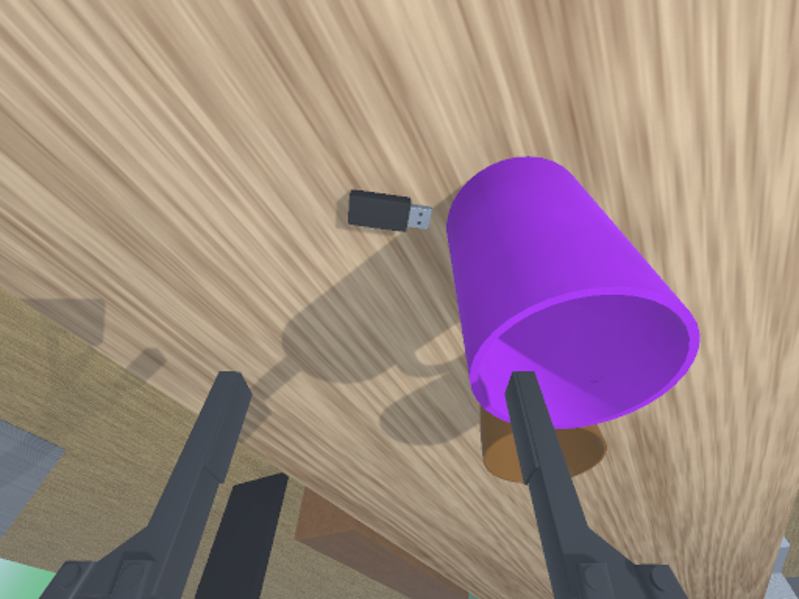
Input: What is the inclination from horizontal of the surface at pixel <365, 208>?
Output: 0 deg
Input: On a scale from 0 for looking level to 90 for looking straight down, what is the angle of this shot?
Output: 50 deg
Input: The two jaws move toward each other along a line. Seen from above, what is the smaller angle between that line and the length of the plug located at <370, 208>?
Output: 9 deg
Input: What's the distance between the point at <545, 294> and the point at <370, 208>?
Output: 11.5 centimeters
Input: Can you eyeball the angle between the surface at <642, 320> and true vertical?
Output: 0 deg
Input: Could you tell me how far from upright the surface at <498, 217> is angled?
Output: 0 deg
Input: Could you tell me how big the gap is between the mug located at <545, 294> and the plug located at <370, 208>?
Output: 1.0 centimeters
